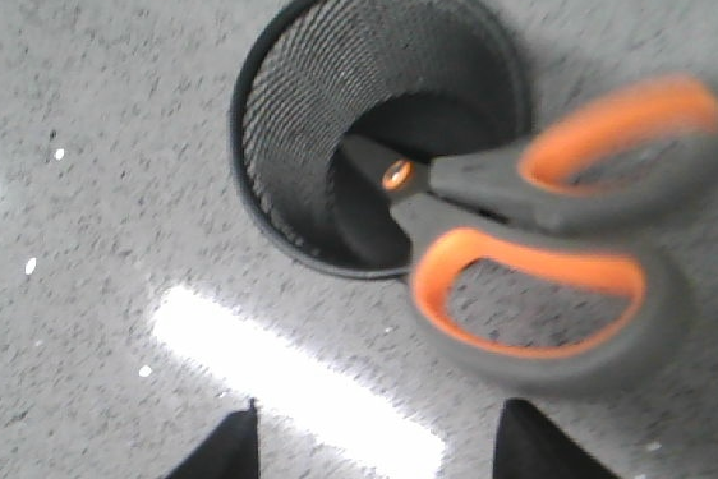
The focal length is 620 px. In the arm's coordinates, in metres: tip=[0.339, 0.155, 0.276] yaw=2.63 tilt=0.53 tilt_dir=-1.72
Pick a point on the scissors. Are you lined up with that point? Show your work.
Scissors: pixel (543, 265)
Where the gripper would land: (456, 399)
Gap right in the picture ~ 0.034 m
Gap up in the picture ~ 0.042 m
Picture right, in the arm's axes = (cos(yaw), sin(yaw)) = (cos(2.63), sin(2.63)) = (-0.872, 0.490)
Picture up, in the arm's axes = (-sin(yaw), cos(yaw)) = (-0.490, -0.872)
Move = gap right * picture right + gap up * picture up = 0.034 * (-0.872, 0.490) + 0.042 * (-0.490, -0.872) = (-0.050, -0.020) m
Target = tip + move = (0.339, 0.155) + (-0.050, -0.020) = (0.289, 0.135) m
Distance to move = sqrt((-0.050)**2 + (-0.020)**2) = 0.054 m
Lined up (within 0.02 m)? 0.054 >= 0.02, so no
